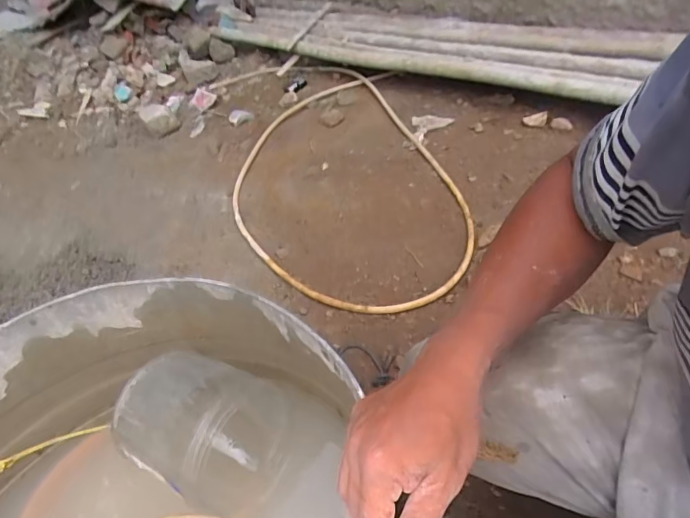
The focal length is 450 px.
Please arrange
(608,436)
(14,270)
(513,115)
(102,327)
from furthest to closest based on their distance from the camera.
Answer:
(513,115) > (14,270) > (102,327) > (608,436)

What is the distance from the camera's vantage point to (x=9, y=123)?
5.097 feet

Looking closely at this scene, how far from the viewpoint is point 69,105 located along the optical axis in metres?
1.623

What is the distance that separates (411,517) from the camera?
27.2 centimetres

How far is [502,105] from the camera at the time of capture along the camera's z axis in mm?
1440

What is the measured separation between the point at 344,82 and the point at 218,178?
2.082ft

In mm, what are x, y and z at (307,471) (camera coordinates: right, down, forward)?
(-45, 259, 547)

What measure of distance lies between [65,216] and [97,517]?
107.2 cm

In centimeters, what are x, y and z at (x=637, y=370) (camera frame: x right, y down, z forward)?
(26.1, 10.0, 39.2)

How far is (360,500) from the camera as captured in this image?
0.278 metres

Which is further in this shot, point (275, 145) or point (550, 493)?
point (275, 145)

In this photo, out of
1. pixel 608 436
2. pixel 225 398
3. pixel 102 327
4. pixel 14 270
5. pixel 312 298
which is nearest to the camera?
pixel 608 436

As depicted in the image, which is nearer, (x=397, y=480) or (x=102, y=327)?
(x=397, y=480)

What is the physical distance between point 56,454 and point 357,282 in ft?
2.122

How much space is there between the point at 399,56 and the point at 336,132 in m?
0.390

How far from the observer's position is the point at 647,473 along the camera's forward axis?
1.191ft

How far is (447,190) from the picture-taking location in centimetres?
121.0

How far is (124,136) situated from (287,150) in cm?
63.2

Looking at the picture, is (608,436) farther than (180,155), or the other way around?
(180,155)

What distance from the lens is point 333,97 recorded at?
161.9 centimetres

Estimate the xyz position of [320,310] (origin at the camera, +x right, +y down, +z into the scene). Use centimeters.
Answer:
(-5.4, 11.6, 101.4)

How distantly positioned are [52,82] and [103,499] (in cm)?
162.4

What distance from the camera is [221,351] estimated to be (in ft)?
1.925
